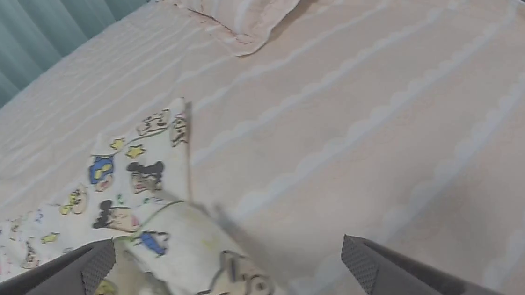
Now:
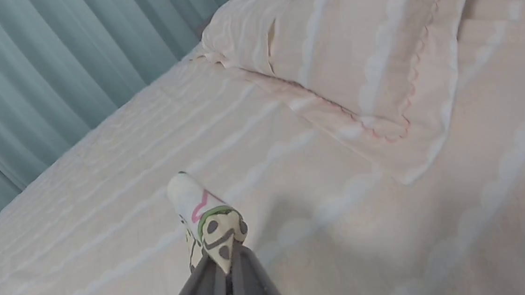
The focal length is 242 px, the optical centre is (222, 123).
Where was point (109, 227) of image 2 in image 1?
[90, 99]
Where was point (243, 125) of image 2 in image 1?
[179, 40]
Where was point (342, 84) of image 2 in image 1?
[228, 16]
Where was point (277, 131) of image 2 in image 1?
[195, 41]
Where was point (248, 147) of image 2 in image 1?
[179, 49]
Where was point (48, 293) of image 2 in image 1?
[43, 144]
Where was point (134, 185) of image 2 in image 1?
[108, 76]
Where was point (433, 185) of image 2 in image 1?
[251, 59]
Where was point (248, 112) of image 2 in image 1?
[184, 33]
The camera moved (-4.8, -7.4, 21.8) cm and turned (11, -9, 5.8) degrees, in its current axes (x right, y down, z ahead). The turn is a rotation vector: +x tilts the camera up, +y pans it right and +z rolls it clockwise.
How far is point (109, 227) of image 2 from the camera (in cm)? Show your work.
Match in image 1: (90, 99)
Lens distortion: too large to triangulate
Depth by eye ≈ 29.7 cm
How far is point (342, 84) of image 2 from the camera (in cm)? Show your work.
Match in image 1: (228, 16)
Lens distortion: too large to triangulate
Depth by eye ≈ 20.5 cm
